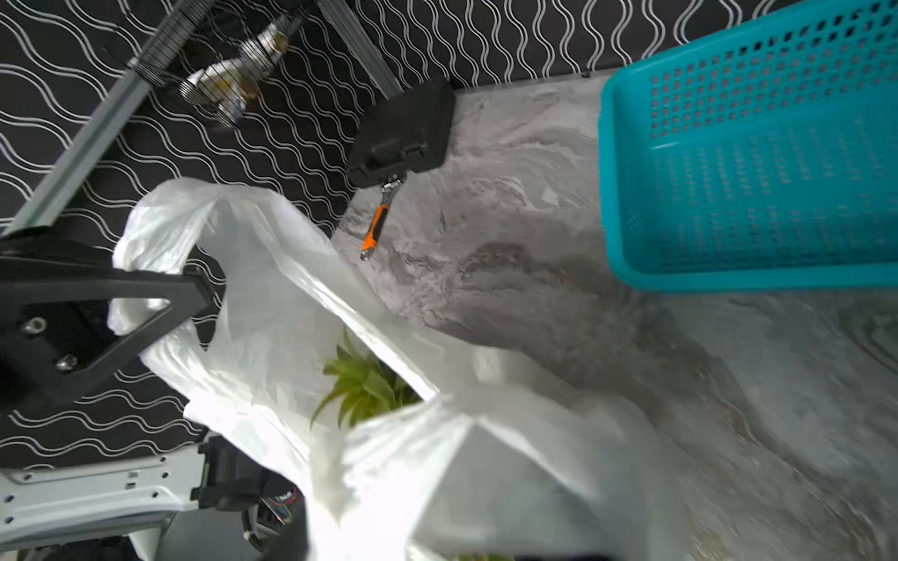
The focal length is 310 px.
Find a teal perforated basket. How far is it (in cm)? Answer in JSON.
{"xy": [749, 125], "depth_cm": 37.9}
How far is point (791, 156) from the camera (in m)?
0.35
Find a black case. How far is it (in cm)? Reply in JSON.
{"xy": [403, 133], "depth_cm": 65.3}
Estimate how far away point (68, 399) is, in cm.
15.2
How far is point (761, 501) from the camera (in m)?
0.26
